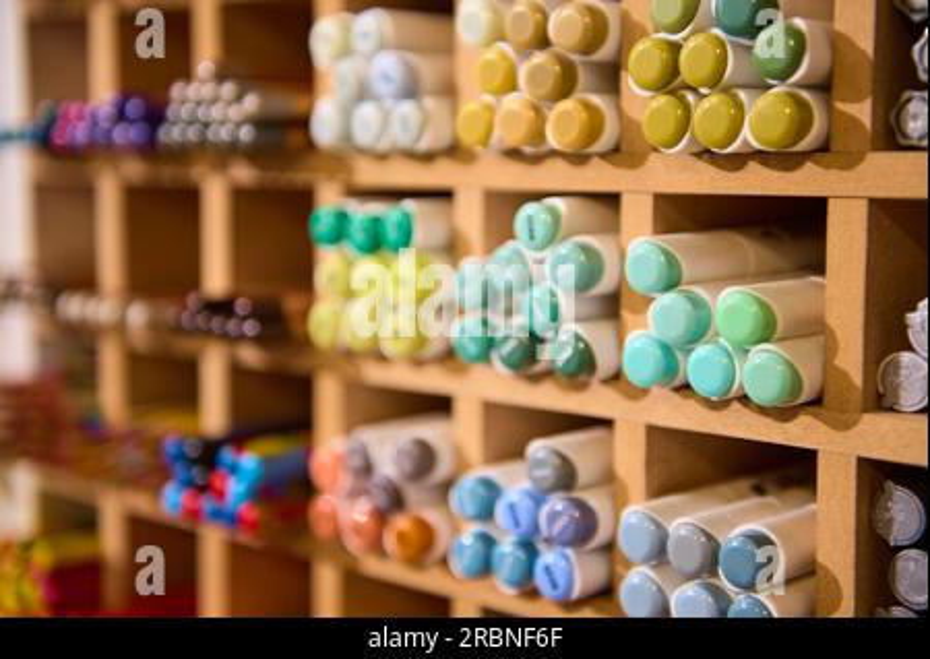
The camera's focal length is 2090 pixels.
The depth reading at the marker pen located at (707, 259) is 0.538 m.
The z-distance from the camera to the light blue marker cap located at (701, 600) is 0.526 m.
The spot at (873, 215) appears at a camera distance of 0.501 m.
